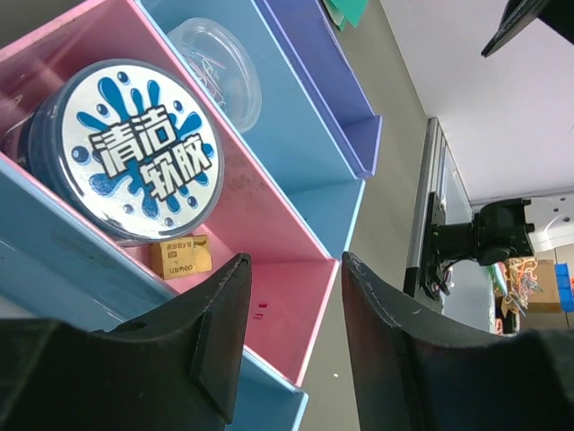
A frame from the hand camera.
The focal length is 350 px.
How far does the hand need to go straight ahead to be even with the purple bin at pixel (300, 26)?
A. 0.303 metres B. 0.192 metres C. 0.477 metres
B
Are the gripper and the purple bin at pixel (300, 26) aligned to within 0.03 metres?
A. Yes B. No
A
